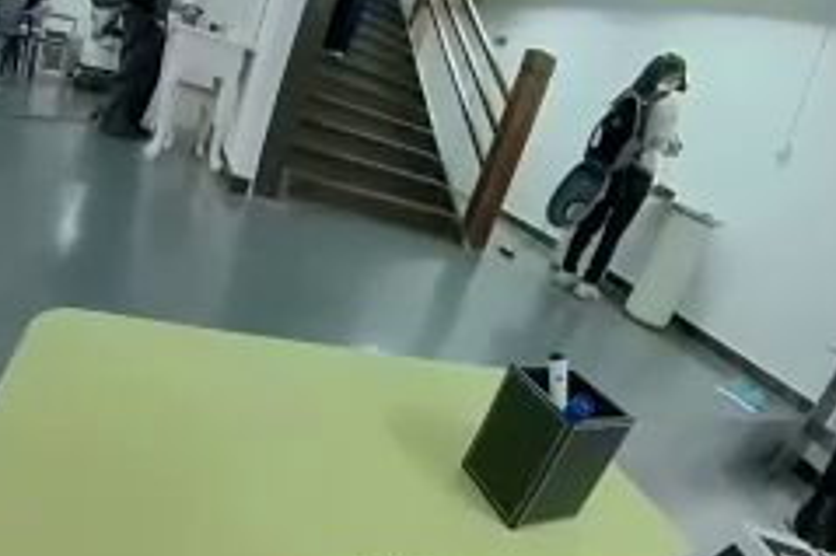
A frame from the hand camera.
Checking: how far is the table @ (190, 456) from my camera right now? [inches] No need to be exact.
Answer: 15 inches
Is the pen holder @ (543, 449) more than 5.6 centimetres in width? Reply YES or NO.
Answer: YES
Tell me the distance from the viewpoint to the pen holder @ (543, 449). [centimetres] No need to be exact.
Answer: 41 centimetres
